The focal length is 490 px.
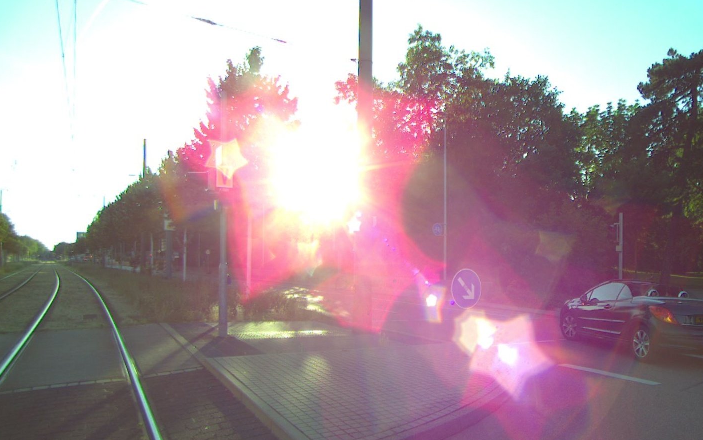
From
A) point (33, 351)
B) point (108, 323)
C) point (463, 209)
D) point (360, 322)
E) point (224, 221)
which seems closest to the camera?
point (33, 351)

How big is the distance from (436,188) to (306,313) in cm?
1546

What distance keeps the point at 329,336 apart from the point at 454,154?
84.9 ft

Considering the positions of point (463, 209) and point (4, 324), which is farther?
point (463, 209)

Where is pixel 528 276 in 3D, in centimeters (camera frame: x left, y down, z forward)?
(-761, 232, 2051)

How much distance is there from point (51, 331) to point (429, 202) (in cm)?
2060

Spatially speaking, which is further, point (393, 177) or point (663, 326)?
point (393, 177)

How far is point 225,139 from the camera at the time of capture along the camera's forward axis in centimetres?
1464

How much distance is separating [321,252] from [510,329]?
32518mm

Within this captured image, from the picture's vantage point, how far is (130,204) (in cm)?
3246

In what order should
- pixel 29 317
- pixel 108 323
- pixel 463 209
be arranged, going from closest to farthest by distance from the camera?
pixel 108 323
pixel 29 317
pixel 463 209

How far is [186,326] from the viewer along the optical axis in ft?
34.1

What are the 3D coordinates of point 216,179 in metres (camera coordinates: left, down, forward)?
(2.54, -0.73, 9.77)

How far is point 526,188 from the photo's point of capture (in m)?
25.4

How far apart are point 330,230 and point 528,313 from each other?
22880 mm

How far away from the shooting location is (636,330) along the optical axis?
25.6 feet

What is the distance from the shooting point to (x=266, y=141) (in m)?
14.8

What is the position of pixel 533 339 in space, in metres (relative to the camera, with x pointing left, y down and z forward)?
(-3.88, 2.43, 10.07)

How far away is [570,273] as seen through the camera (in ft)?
69.0

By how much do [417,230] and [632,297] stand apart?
19.9 m

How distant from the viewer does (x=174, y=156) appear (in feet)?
81.2

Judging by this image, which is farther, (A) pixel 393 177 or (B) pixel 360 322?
(A) pixel 393 177

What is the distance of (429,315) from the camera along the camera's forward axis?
14853mm
